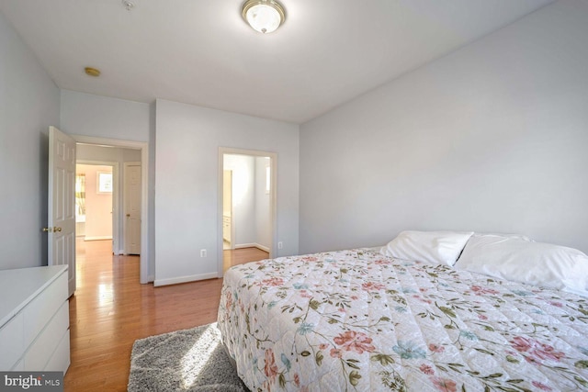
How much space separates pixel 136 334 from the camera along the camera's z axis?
2152 millimetres

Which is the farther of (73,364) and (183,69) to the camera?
(183,69)

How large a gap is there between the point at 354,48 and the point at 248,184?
454 centimetres

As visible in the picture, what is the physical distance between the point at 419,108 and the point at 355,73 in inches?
30.7

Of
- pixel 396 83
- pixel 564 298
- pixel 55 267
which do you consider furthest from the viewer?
pixel 396 83

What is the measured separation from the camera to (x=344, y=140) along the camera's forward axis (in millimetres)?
3477

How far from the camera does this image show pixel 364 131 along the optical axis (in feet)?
10.3

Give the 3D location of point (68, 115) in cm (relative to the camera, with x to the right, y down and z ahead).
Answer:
(-290, -104, 311)

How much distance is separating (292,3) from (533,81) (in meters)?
1.83

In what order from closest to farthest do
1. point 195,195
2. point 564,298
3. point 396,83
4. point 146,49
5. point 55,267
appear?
point 564,298 → point 55,267 → point 146,49 → point 396,83 → point 195,195

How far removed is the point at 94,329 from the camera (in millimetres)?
2246

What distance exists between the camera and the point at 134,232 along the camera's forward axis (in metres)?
5.37

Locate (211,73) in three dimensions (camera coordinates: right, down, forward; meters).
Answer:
(-0.90, -1.34, 2.65)

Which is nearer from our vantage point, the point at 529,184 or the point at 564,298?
the point at 564,298

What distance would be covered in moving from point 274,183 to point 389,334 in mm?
3522

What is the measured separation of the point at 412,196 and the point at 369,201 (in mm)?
587

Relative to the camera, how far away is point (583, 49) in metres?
1.56

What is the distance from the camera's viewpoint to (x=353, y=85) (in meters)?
2.93

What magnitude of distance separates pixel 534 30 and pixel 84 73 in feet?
13.7

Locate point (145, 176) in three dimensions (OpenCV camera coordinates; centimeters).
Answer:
(-215, -28, 350)

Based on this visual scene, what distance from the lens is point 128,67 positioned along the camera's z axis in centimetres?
253

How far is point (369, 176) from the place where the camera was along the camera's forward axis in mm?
3053
